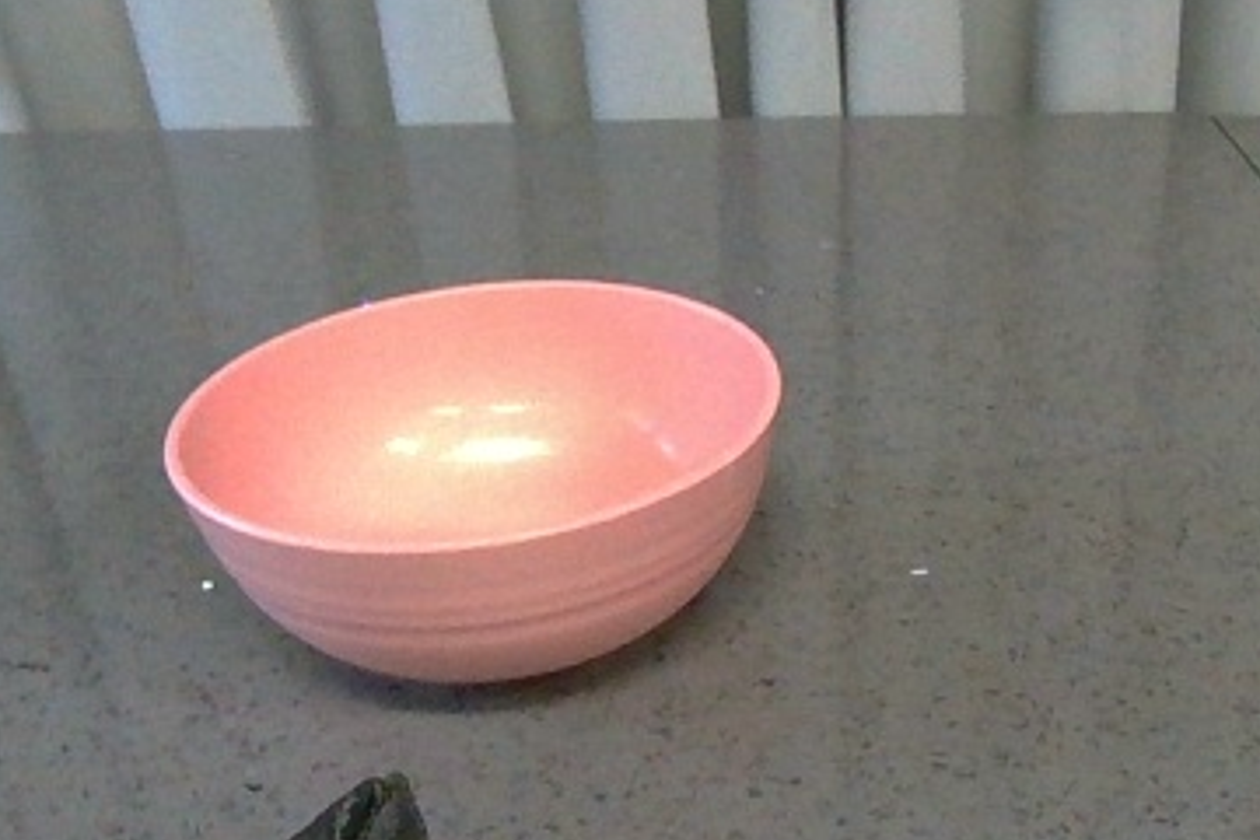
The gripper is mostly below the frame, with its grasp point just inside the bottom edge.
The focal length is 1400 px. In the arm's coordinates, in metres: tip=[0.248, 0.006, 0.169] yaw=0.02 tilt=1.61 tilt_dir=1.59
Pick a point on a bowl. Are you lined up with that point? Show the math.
Bowl: pixel (474, 481)
Going straight down, the gripper lands: below the picture
Gap right in the picture: about -0.110 m
Gap up in the picture: about 0.256 m
Picture right, in the arm's axes = (cos(yaw), sin(yaw)) = (cos(0.02), sin(0.02)) = (1.000, 0.020)
Picture up, in the arm's axes = (-sin(yaw), cos(yaw)) = (-0.020, 1.000)
Move = gap right * picture right + gap up * picture up = -0.110 * (1.000, 0.020) + 0.256 * (-0.020, 1.000) = (-0.115, 0.254) m
New position = tip + move = (0.248, 0.006) + (-0.115, 0.254) = (0.133, 0.260) m
Distance to move = sqrt((-0.115)^2 + 0.254^2) = 0.279 m
Lined up (within 0.02 m)? 0.279 >= 0.02, so no
